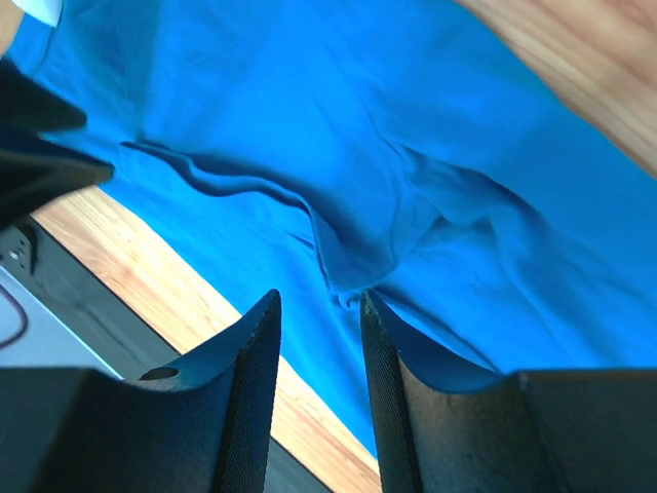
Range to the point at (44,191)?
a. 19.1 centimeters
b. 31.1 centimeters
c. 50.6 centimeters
a. 19.1 centimeters
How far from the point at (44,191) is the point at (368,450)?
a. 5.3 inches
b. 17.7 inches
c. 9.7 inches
c. 9.7 inches
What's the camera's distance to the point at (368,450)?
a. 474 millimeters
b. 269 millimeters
b. 269 millimeters
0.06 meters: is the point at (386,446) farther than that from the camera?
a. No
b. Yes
b. Yes
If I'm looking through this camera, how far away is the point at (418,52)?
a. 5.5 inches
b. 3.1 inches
a. 5.5 inches
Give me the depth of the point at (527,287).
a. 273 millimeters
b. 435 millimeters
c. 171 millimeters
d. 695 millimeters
c. 171 millimeters
